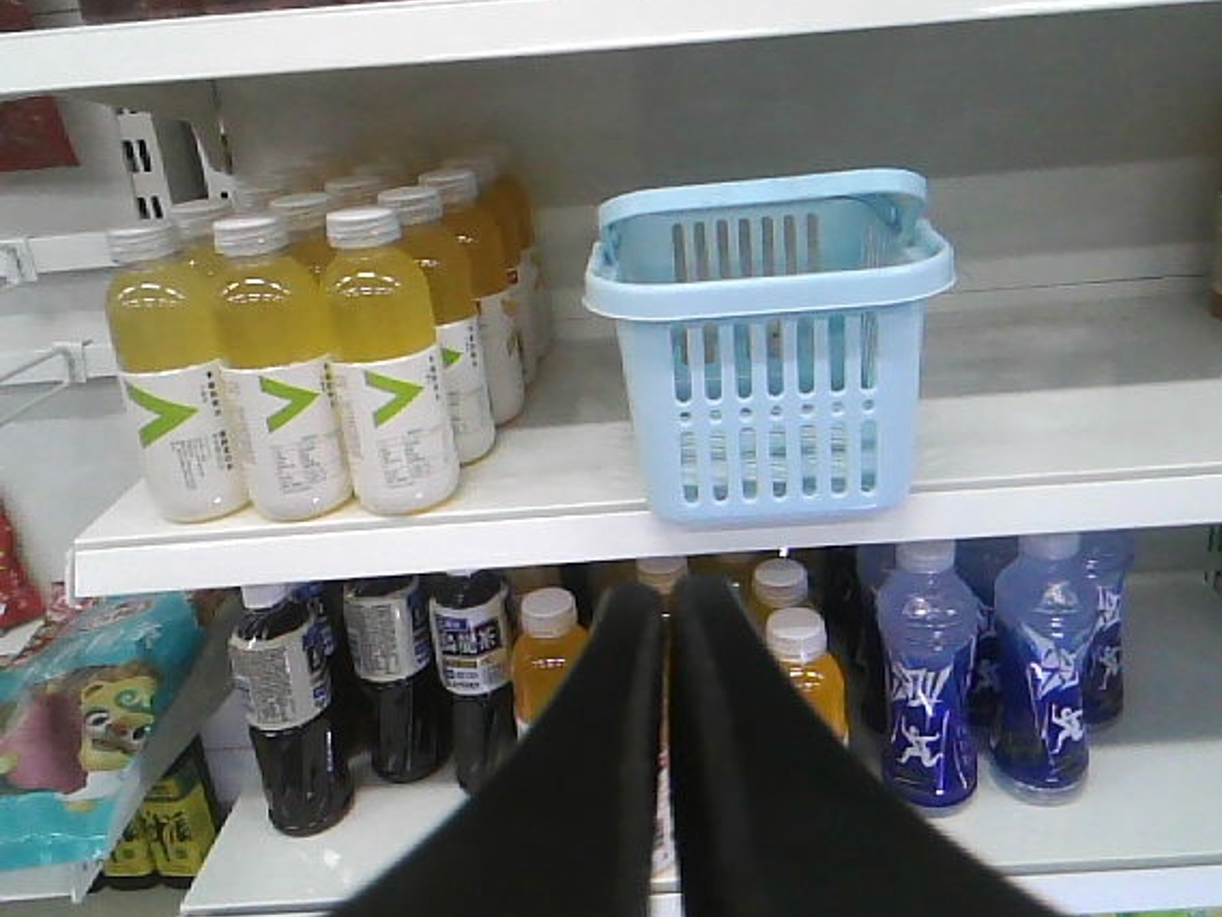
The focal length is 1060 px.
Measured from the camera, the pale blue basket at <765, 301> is 21.2 inches away.
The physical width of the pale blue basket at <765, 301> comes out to 6.3 inches.
